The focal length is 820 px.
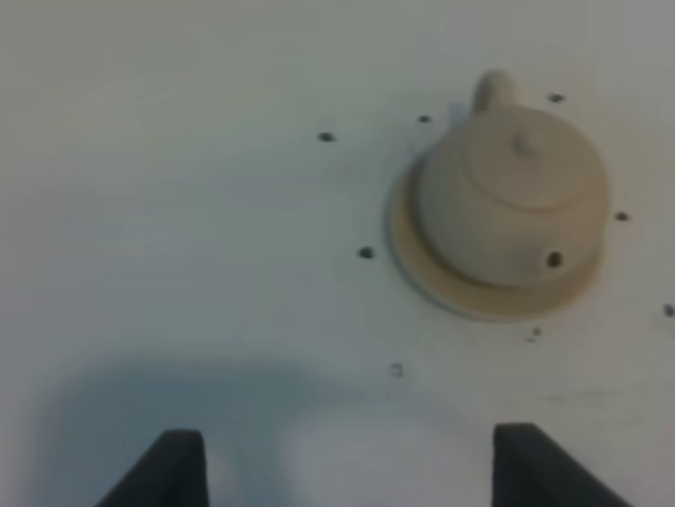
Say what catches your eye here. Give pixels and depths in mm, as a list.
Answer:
- loop handle [494, 88]: 402 mm
- brown teapot [508, 207]: 354 mm

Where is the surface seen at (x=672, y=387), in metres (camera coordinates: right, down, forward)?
(0.158, 0.063, 0.392)

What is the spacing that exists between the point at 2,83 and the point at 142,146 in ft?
0.275

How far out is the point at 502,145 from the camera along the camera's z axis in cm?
36.4

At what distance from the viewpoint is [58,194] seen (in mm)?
401

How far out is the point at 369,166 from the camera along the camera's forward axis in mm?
435

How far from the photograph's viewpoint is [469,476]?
14.06 inches

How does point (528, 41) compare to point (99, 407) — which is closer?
point (99, 407)

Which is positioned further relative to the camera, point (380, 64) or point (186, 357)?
point (380, 64)

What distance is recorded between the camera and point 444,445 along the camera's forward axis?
363 millimetres

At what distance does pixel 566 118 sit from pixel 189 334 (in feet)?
0.811

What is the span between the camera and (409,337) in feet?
1.270

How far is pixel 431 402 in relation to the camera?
0.372m

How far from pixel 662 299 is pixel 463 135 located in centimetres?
13.7

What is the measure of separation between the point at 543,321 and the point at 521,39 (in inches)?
7.37

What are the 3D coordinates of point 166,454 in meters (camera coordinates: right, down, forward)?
(-0.022, 0.026, 0.108)

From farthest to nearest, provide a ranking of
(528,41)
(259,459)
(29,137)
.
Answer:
1. (528,41)
2. (29,137)
3. (259,459)

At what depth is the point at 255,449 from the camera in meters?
0.351
